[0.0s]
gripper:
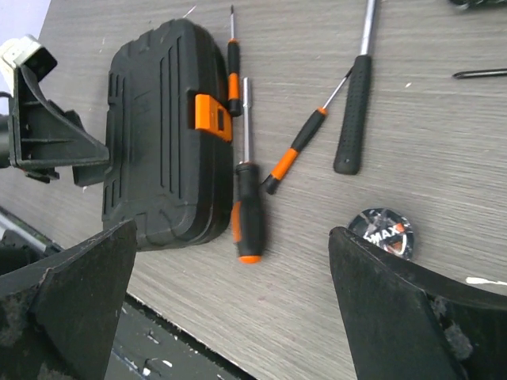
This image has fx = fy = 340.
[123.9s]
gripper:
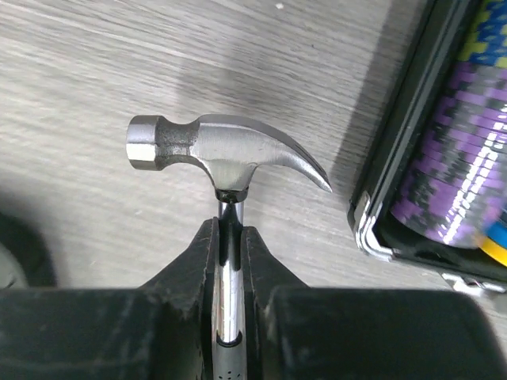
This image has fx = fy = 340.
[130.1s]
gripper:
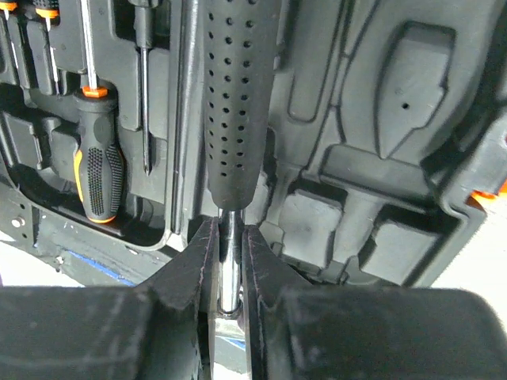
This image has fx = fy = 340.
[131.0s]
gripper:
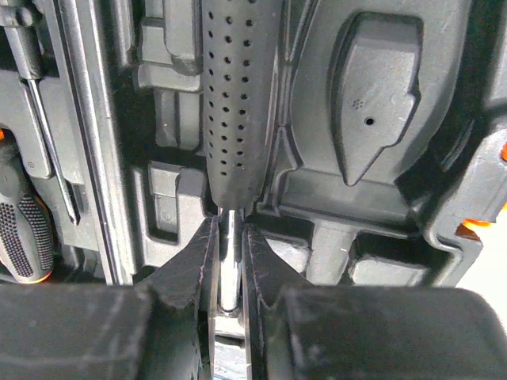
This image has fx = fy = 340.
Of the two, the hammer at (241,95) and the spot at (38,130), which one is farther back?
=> The spot at (38,130).
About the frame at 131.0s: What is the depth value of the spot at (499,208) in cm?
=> 11.7 centimetres.
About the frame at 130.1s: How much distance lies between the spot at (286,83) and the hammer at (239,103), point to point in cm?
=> 9.2 centimetres.
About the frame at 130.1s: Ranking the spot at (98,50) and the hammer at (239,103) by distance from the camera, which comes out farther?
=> The spot at (98,50).
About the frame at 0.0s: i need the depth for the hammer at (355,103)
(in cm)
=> 29.7 centimetres.
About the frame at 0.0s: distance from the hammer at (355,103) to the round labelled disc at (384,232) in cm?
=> 11.2 centimetres.
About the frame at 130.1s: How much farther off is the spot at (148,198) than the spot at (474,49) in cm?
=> 9.4 centimetres.
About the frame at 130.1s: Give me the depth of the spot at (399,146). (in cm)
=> 16.8 centimetres.
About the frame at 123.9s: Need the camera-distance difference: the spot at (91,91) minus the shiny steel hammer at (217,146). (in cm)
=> 5.1 centimetres.
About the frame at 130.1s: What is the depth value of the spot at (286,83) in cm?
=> 17.6 centimetres.
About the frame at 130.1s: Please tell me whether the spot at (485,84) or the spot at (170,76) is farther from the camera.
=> The spot at (170,76).
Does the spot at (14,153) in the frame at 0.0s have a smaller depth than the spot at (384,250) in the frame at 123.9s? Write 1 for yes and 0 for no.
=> 0
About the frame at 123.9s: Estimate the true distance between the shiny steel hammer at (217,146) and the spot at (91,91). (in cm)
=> 9.2 centimetres.
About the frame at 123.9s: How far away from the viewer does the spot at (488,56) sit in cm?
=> 12.1 centimetres.
